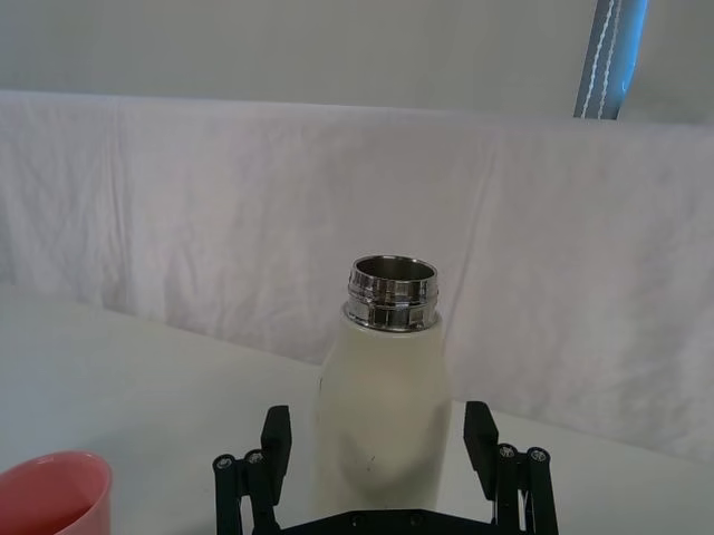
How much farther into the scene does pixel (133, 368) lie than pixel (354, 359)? 32.5 centimeters
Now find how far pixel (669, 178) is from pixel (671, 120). 24.8 centimeters
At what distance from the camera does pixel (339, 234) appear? 55.7 centimeters
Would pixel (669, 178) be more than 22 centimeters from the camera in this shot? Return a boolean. true
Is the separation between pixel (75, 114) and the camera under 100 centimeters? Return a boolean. true
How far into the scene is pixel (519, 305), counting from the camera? 49.9 centimeters
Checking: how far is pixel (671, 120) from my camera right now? 59.7 centimeters
